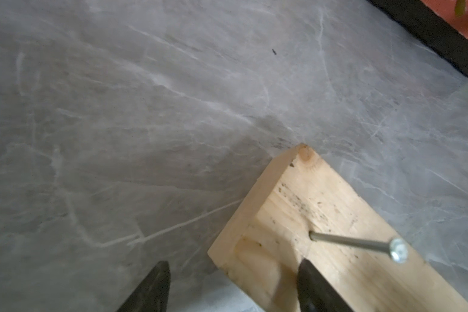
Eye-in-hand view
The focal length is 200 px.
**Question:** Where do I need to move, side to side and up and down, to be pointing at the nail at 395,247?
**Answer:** right: 0.06m, up: 0.03m

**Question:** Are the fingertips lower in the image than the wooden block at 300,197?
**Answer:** yes

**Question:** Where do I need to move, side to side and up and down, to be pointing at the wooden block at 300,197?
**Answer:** right: 0.04m, up: 0.02m

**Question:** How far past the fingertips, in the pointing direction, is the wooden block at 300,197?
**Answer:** around 0.02m

